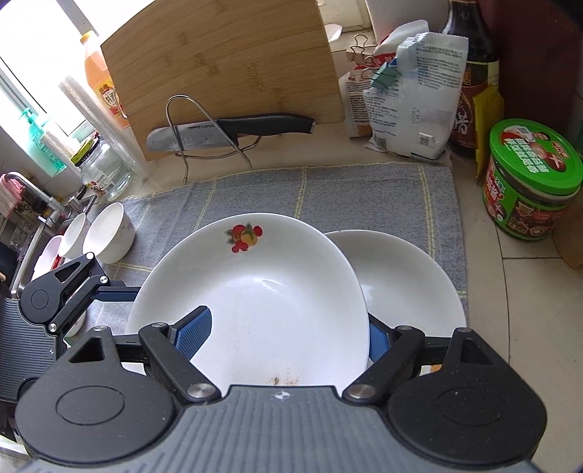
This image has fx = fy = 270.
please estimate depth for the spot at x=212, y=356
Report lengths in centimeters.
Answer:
16.2 centimeters
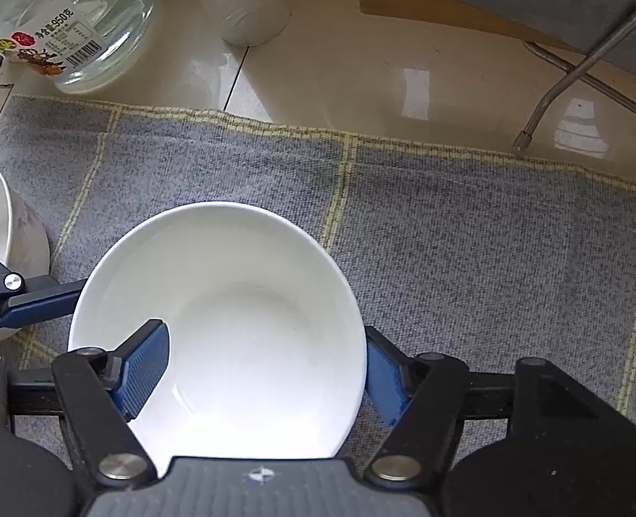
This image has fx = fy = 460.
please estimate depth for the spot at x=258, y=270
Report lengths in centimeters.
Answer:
16.0 centimeters
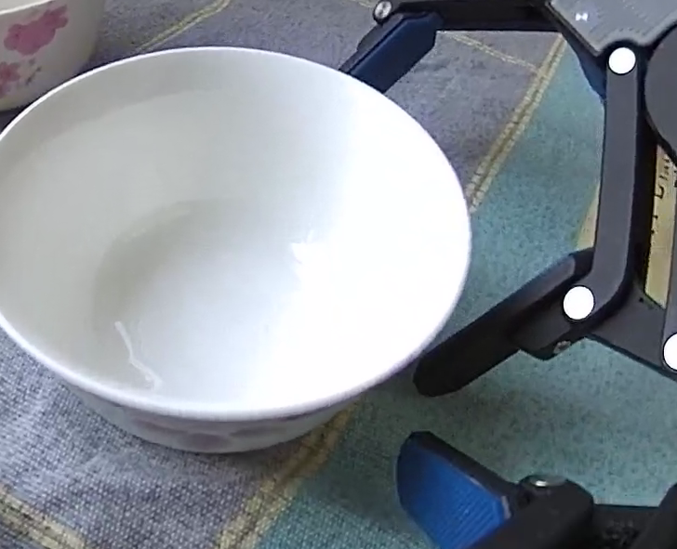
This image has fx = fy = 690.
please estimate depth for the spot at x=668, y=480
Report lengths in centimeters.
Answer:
17.7 centimeters
